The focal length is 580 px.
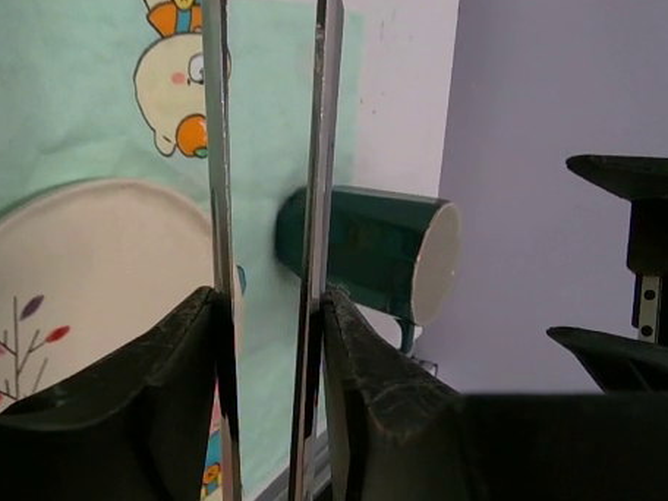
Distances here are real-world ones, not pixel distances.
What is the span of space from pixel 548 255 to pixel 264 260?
446 mm

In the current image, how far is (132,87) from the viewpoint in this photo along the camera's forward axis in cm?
26.9

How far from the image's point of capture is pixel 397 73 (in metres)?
0.528

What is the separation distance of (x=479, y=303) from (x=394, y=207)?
17.66 inches

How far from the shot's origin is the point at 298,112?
1.311 ft

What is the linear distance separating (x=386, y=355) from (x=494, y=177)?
0.660m

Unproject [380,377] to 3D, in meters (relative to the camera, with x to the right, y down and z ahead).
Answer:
(0.007, 0.019, 0.088)

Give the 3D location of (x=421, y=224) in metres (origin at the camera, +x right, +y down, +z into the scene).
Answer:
(0.052, -0.016, 0.352)

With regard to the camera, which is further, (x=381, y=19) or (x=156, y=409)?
(x=381, y=19)

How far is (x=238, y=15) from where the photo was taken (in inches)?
12.73

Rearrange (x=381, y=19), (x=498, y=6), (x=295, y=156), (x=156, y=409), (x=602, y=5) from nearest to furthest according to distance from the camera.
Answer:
(x=156, y=409), (x=295, y=156), (x=381, y=19), (x=602, y=5), (x=498, y=6)

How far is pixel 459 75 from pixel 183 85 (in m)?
0.480

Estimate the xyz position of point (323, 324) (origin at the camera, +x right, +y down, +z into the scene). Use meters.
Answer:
(-0.003, 0.016, 0.129)

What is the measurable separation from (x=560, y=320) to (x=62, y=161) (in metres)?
0.651

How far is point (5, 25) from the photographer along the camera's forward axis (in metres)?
0.209

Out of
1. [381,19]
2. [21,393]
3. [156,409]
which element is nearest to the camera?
[156,409]

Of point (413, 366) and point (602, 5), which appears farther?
point (602, 5)

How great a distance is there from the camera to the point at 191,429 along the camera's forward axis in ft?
0.328

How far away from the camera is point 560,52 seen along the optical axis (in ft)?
2.130

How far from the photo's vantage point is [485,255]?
75.8cm

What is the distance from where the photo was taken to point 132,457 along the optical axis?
6.4 centimetres

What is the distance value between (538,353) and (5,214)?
689mm
